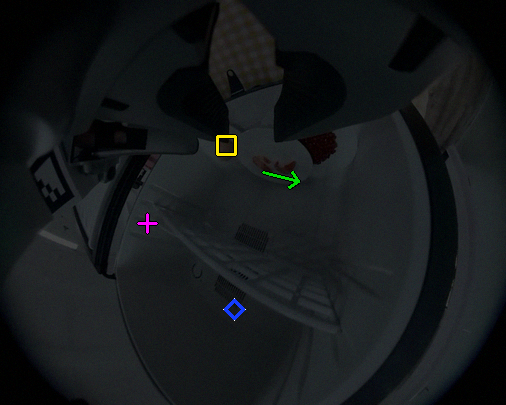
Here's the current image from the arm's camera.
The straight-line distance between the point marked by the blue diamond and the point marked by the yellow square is three hundred seventy-one millimetres.
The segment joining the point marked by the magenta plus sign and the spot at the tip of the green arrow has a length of three hundred sixty-five millimetres.
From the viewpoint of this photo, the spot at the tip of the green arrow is two hundred fifty-three millimetres away.
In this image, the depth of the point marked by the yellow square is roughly two hundred thirty-four millimetres.
